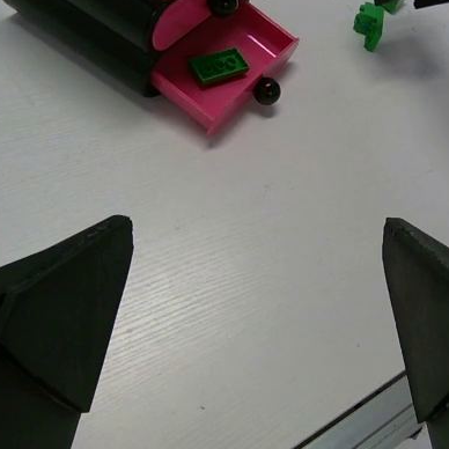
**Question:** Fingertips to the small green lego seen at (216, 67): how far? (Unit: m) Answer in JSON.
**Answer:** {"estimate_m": 0.382}

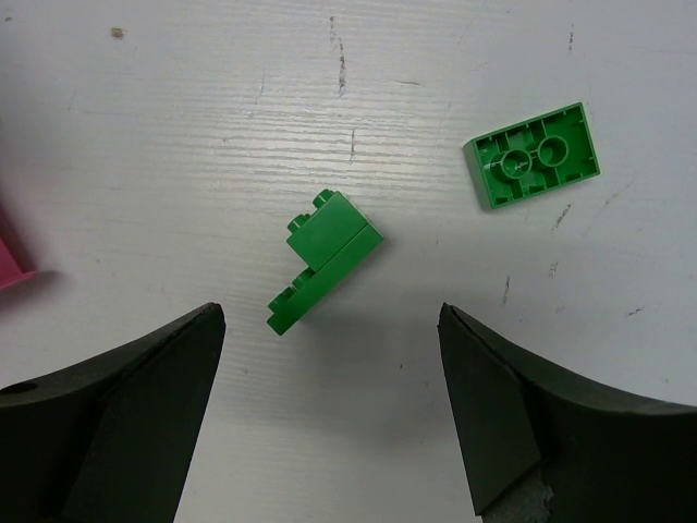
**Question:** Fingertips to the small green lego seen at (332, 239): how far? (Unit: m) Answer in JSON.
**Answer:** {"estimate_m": 0.044}

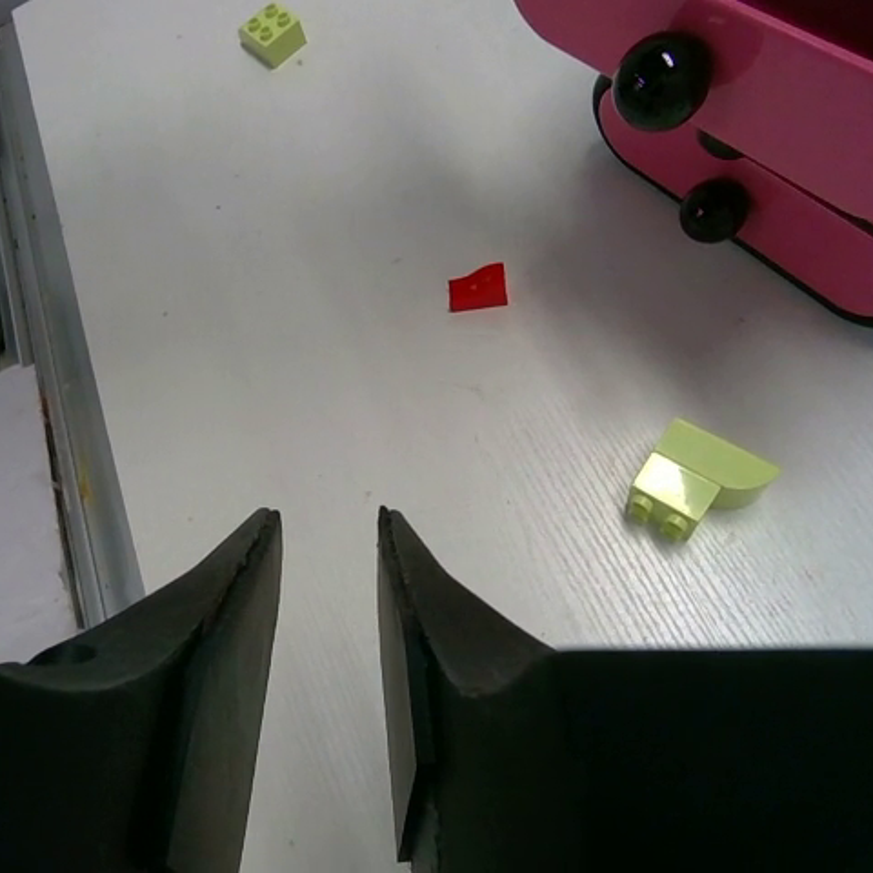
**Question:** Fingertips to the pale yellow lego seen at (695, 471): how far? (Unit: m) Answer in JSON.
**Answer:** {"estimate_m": 0.215}

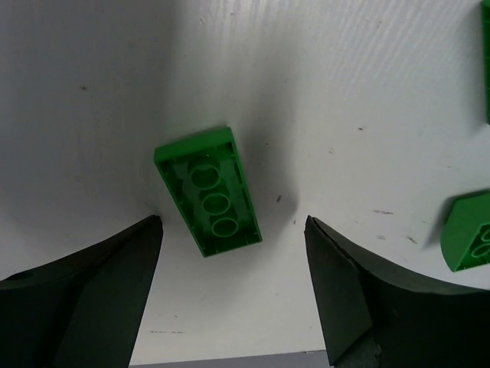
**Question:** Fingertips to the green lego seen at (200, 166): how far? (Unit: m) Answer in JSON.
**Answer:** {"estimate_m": 0.041}

